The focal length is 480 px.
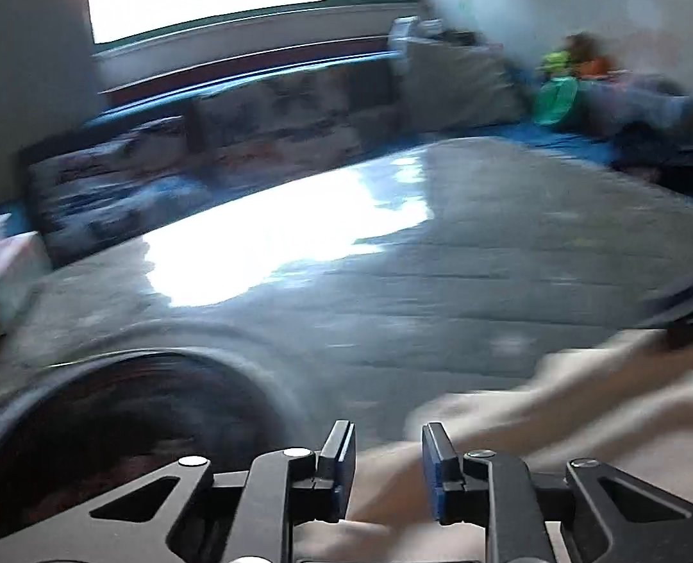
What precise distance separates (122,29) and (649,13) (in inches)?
102.54

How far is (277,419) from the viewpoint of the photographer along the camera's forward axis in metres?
0.241

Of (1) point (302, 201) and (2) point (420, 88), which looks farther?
(2) point (420, 88)

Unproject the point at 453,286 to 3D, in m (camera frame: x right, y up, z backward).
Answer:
(0.073, -0.003, -0.321)

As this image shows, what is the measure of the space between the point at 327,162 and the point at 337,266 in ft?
5.047

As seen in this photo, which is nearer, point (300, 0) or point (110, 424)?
point (110, 424)

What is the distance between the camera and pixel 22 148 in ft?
4.825

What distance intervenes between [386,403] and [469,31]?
111.20 inches

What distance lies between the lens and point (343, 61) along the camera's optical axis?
196.9 cm

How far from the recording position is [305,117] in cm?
186.4

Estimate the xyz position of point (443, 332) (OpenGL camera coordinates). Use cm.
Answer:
(5.8, -3.0, -27.9)

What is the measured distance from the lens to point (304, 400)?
249mm

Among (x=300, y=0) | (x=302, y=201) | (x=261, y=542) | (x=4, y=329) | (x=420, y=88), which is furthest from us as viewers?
(x=300, y=0)

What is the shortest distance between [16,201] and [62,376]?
1.552m

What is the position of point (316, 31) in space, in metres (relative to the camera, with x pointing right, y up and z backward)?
(-0.199, 1.455, -2.509)

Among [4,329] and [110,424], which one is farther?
[4,329]

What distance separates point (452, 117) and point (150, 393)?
212.2cm

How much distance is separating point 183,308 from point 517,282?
0.807 ft

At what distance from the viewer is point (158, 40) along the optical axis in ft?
6.906

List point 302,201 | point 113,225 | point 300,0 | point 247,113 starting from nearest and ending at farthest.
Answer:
point 302,201 → point 113,225 → point 247,113 → point 300,0

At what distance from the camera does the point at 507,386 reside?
235 mm

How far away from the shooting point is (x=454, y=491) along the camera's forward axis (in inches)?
3.74

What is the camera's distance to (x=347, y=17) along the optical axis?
8.458ft
